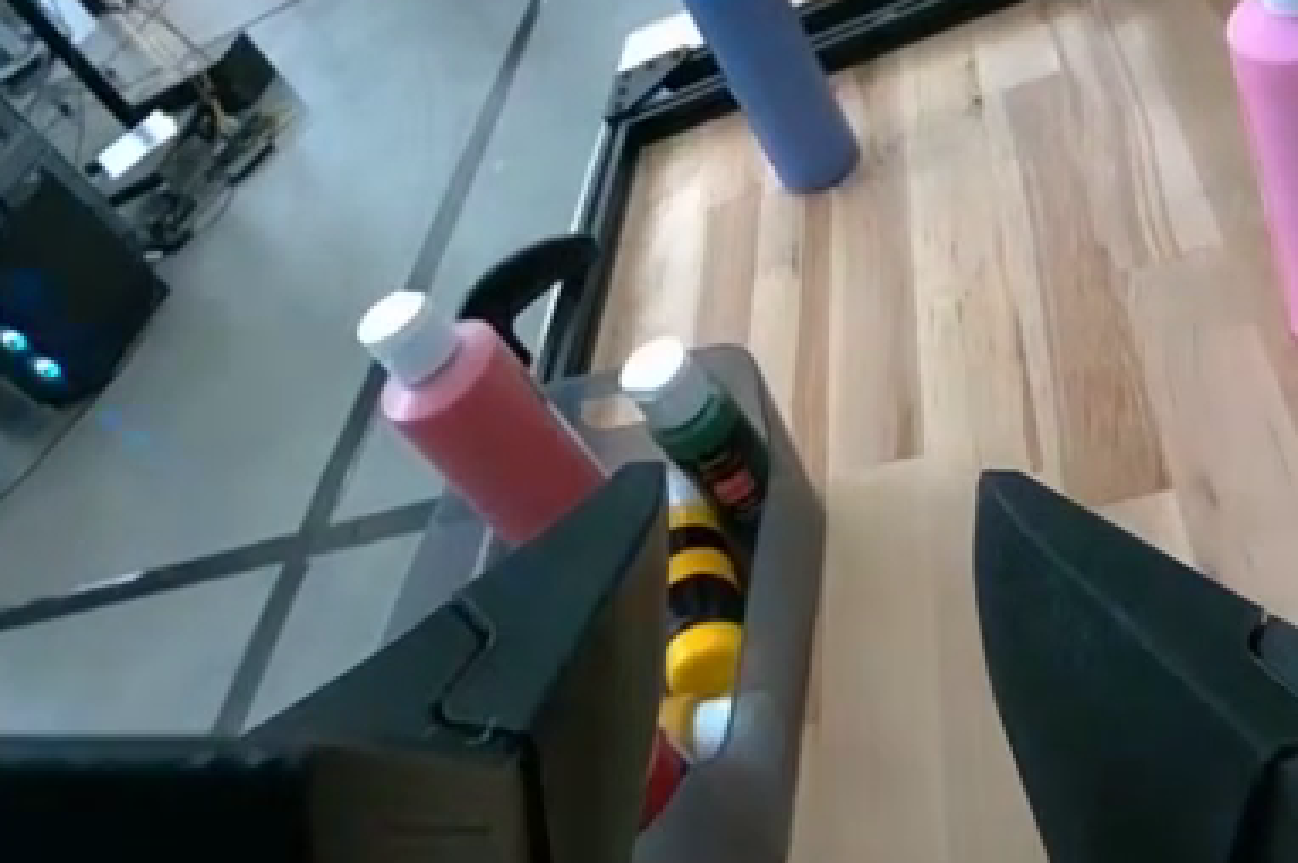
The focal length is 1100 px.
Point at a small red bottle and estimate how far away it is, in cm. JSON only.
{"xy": [467, 409], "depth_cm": 39.2}
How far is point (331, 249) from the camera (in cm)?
313.8
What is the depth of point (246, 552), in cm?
224.0
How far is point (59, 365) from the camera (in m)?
3.10
